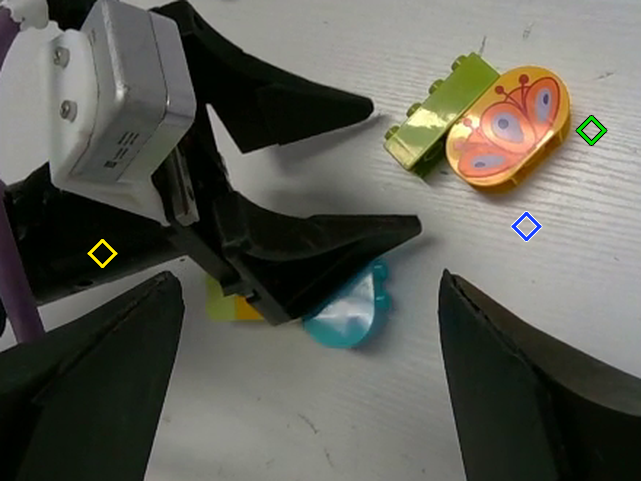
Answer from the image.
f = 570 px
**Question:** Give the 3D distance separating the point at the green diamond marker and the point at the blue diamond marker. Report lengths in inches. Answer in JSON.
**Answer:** {"value_in": 2.2}

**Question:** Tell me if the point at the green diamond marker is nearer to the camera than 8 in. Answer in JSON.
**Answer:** {"value": false}

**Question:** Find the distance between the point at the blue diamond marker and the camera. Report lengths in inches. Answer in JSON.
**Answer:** {"value_in": 11.3}

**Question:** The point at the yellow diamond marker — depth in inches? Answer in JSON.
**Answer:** {"value_in": 9.5}

